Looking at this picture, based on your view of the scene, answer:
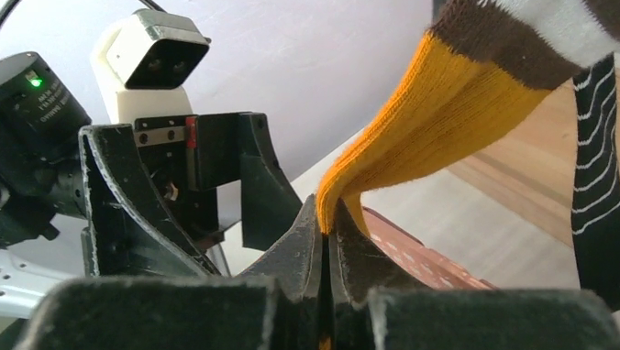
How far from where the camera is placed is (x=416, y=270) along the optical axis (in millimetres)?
366

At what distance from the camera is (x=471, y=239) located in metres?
0.498

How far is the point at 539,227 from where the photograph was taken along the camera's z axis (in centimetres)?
46.2

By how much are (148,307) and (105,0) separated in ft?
2.192

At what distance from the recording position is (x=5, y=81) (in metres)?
0.225

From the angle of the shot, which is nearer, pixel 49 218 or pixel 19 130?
pixel 19 130

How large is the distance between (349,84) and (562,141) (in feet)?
1.327

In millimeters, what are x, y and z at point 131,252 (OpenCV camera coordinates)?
(-90, 39, 207)

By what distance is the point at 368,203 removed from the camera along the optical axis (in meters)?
0.630

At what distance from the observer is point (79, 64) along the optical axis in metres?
0.606

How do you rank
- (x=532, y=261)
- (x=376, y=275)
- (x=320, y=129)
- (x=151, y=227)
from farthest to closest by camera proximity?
(x=320, y=129) > (x=532, y=261) > (x=151, y=227) > (x=376, y=275)

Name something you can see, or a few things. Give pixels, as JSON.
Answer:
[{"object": "black striped sock", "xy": [613, 213]}]

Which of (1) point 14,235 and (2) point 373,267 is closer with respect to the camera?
(2) point 373,267

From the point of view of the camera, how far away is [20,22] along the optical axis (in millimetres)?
553

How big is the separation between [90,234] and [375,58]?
27.00 inches

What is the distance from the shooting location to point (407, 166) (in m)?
0.108

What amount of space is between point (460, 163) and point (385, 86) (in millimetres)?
333

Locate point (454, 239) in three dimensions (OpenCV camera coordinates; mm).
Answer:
(190, 84, 511)
